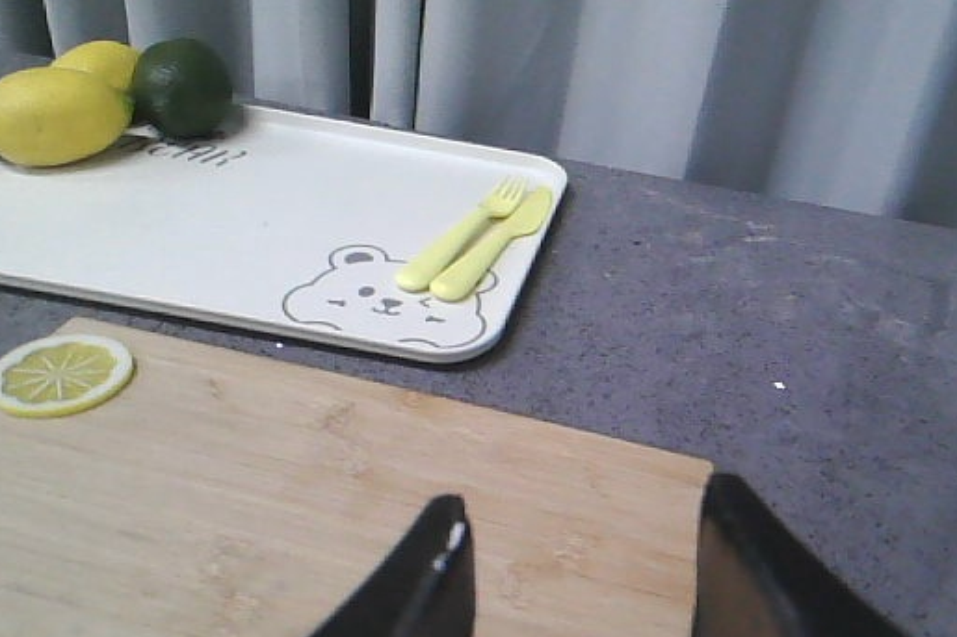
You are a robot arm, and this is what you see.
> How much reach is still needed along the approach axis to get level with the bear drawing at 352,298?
Something like 0.390m.
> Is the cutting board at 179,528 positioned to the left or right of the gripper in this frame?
Left.
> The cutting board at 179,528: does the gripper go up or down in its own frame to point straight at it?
Go down.
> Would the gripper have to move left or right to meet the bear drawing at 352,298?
Easy: left.
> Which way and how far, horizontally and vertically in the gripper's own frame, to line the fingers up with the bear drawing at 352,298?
Go 0.133m left and 0.109m down.
